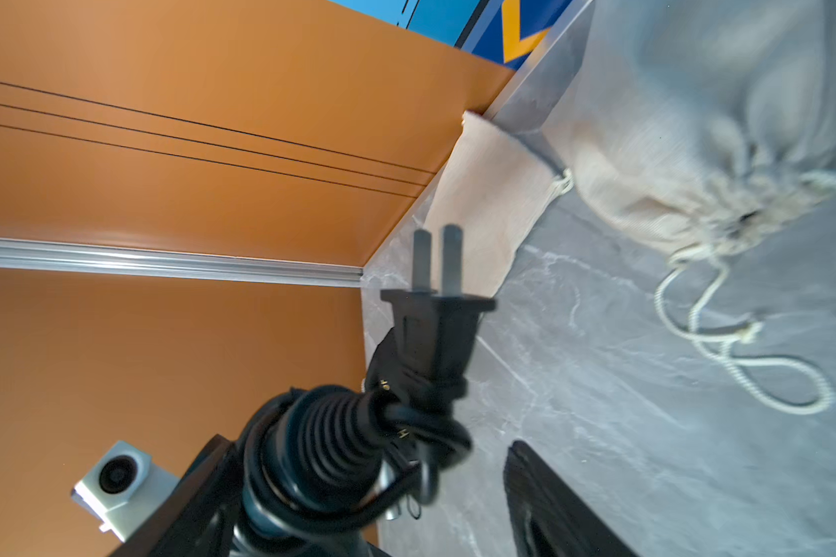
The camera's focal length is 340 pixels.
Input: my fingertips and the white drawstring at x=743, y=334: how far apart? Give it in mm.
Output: approx 256 millimeters
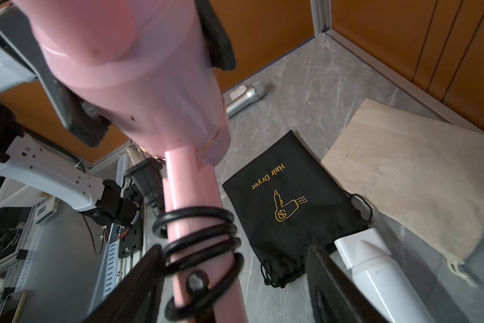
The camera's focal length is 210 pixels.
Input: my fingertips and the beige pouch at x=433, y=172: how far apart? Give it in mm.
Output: approx 431 millimeters
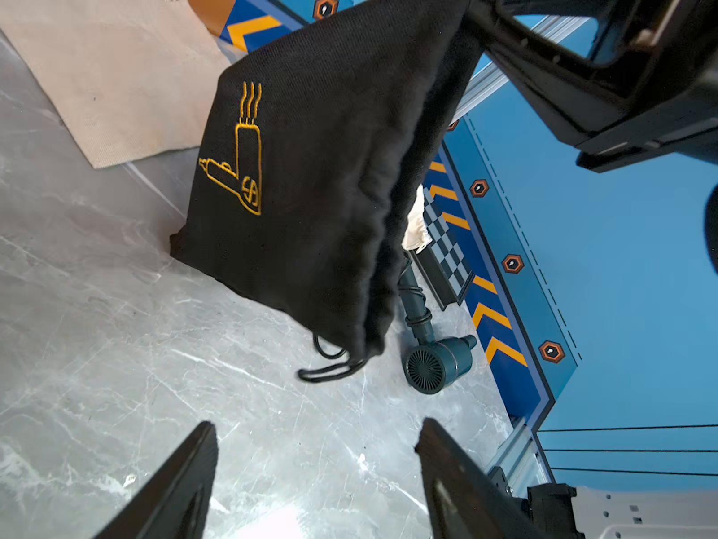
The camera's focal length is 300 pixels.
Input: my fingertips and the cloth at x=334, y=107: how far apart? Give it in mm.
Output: approx 140 millimeters
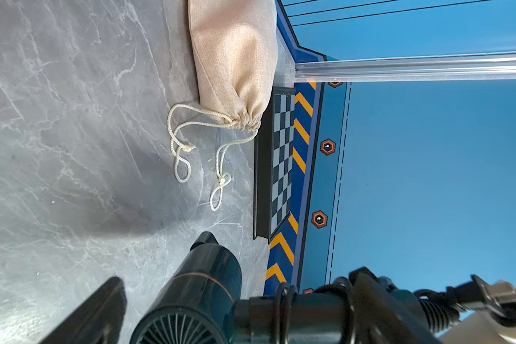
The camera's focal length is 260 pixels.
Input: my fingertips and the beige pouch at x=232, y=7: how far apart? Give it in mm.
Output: approx 321 millimeters
